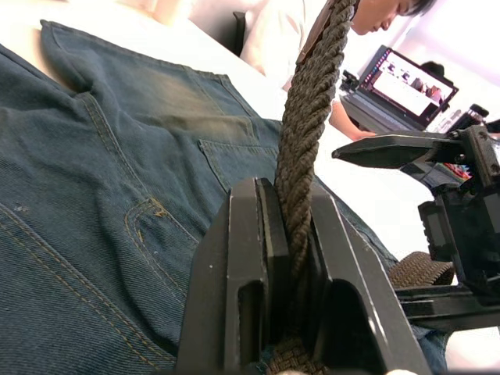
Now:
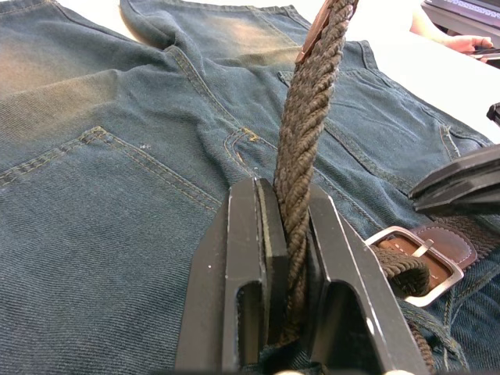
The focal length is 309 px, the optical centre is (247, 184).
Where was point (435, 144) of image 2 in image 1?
hidden
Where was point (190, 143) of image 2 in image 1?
[82, 210]
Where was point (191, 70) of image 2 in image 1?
[103, 124]
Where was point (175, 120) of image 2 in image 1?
[70, 180]
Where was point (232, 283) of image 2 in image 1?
on the gripper
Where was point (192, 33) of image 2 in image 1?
[118, 80]
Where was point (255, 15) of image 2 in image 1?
[190, 76]
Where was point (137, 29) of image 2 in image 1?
[53, 64]
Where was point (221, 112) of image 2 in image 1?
[129, 175]
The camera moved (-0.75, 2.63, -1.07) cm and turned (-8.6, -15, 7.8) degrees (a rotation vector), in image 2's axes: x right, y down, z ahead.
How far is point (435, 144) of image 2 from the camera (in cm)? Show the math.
In image 1: hidden, so can't triangulate
Depth by eye ≈ 30.5 cm
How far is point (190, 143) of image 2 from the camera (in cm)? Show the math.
In image 1: (82, 210)
Lens distortion: small
With the camera's turn undone = (82, 210) rotated by (8.6, 15, -7.8) degrees = (177, 178)
Parallax in y = 178 − 143 = 35 px
Pixels from centre = 178 − 184 = -6 px
Depth = (focal length × move down − pixels from centre × move ahead) ÷ parallax = (309 × 2.63 − (-6) × (-1.07)) ÷ 35 = (812.67 − 6.42) ÷ 35 = 806.25 ÷ 35 = 23.0 cm
